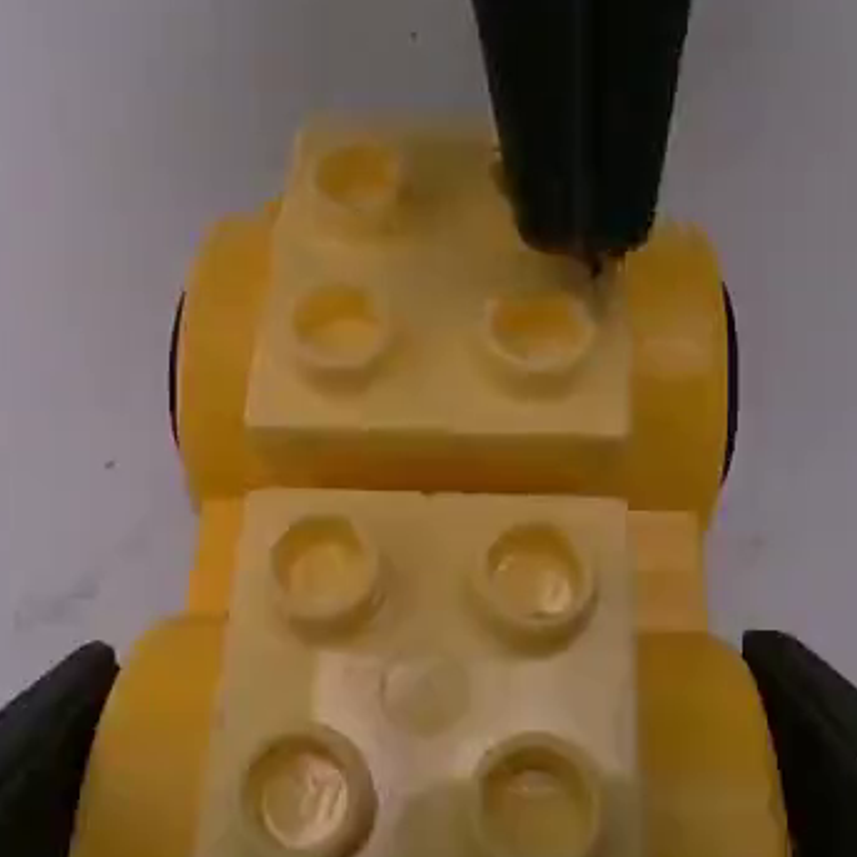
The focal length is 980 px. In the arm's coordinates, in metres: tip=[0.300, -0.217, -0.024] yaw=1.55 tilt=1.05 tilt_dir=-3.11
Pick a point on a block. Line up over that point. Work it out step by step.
Block: pixel (422, 766)
Going straight down, the gripper lands at: (434, 693)
Error right in the image ≈ 0.001 m
Error up in the image ≈ -0.011 m
Image right, in the arm's axes = (cos(yaw), sin(yaw)) = (cos(1.55), sin(1.55)) = (0.021, 1.000)
Image up, in the arm's axes = (-sin(yaw), cos(yaw)) = (-1.000, 0.021)
Move = error right × image right + error up × image up = 0.001 × (0.021, 1.000) + (-0.011) × (-1.000, 0.021) = (0.011, 0.001) m
New position = tip + move = (0.300, -0.217) + (0.011, 0.001) = (0.311, -0.216) m
Distance to move = √(0.011² + 0.001²) = 0.011 m
Lined up to begin with (within 0.02 m)? 0.011 < 0.02, so yes
